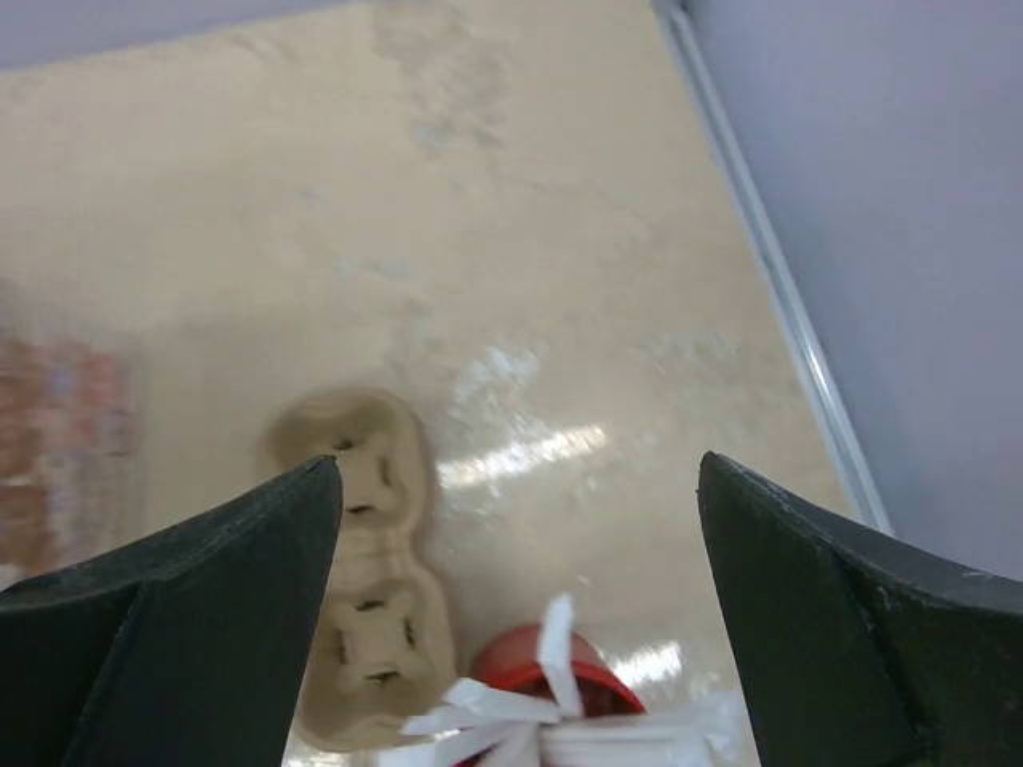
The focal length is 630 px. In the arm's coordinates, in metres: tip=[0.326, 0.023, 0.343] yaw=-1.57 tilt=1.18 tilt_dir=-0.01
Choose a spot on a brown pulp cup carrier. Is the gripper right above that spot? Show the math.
Brown pulp cup carrier: pixel (381, 655)
Spot straight below the gripper: (513, 549)
Offset right in the image ~ -0.086 m
Offset up in the image ~ -0.070 m
Image right, in the arm's axes = (cos(yaw), sin(yaw)) = (cos(-1.57), sin(-1.57)) = (0.001, -1.000)
Image up, in the arm's axes = (-sin(yaw), cos(yaw)) = (1.000, 0.001)
Move = offset right * image right + offset up * image up = -0.086 * (0.001, -1.000) + (-0.070) * (1.000, 0.001) = (-0.070, 0.086) m
Target = tip + move = (0.326, 0.023) + (-0.070, 0.086) = (0.256, 0.109) m
Distance to move = sqrt((-0.070)**2 + 0.086**2) = 0.111 m
Lined up (within 0.02 m)? 0.111 >= 0.02, so no
